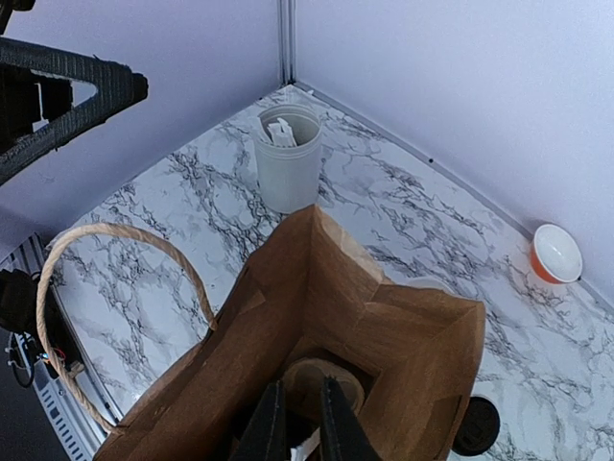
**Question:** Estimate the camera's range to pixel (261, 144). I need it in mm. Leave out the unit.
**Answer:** 454

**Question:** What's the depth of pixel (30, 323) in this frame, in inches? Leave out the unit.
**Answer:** 14.6

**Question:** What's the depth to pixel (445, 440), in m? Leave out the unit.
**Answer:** 0.129

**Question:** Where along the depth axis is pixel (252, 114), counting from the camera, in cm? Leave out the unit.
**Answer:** 72.9

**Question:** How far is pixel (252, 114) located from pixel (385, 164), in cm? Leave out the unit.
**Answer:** 32.2

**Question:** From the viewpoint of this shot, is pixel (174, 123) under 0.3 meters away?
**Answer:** No

